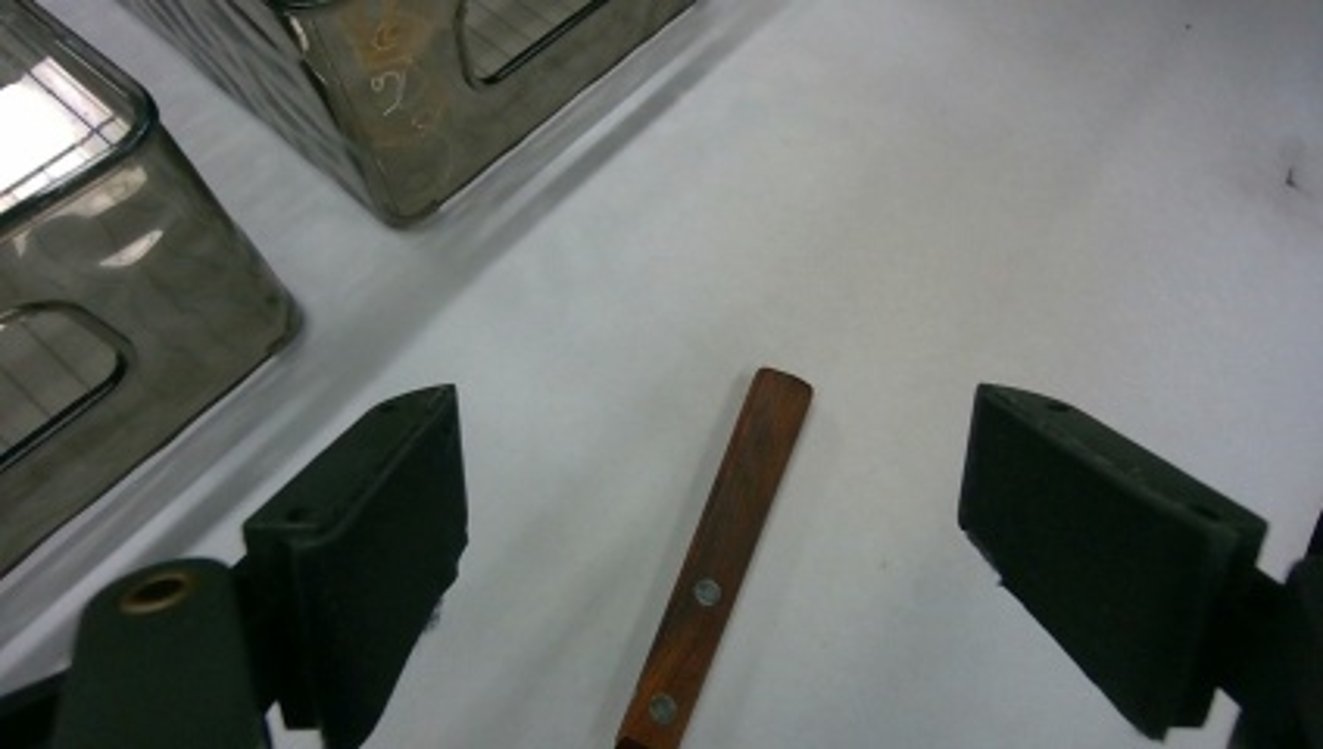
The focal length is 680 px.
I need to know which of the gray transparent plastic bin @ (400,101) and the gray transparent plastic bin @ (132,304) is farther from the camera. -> the gray transparent plastic bin @ (400,101)
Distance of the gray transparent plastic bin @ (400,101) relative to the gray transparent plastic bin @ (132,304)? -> approx. 72 mm
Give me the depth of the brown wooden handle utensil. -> approx. 176 mm
